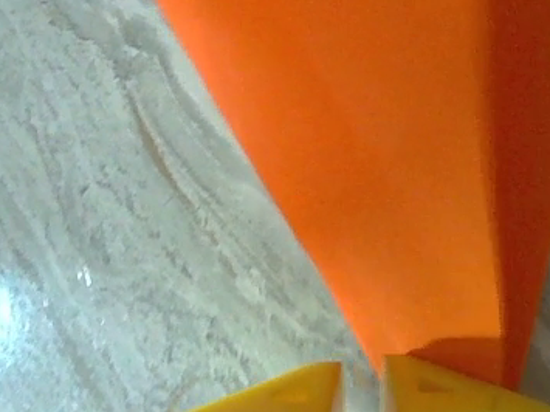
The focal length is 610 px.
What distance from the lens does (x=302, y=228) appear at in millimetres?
102

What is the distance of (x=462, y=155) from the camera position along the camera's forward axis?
81 millimetres

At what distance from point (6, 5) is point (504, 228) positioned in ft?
0.39

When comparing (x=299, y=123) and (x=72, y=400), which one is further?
(x=72, y=400)

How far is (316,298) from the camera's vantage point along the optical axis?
0.10m

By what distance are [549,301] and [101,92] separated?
0.308 ft

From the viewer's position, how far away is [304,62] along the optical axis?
0.09 meters

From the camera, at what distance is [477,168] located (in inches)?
3.17

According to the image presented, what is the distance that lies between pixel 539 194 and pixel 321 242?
3.7cm

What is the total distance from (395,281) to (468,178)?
2.0 centimetres

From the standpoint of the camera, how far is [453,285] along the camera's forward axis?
0.284ft

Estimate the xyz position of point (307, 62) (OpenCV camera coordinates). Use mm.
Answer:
(5, -22, 94)

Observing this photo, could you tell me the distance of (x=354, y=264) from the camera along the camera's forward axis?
3.82 inches

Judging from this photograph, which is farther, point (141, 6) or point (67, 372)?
point (67, 372)

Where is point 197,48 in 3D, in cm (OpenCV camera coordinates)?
(-1.3, -2.8, 10.8)

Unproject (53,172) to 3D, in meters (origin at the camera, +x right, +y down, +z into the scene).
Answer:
(-0.049, -0.008, 0.142)

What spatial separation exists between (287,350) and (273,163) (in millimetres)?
34

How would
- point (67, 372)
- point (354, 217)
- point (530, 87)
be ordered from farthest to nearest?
point (67, 372) → point (354, 217) → point (530, 87)

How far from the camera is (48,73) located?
136mm

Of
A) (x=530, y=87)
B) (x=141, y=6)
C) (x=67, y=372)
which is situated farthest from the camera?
(x=67, y=372)

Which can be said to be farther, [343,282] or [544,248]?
[343,282]

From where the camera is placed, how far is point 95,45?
0.411ft
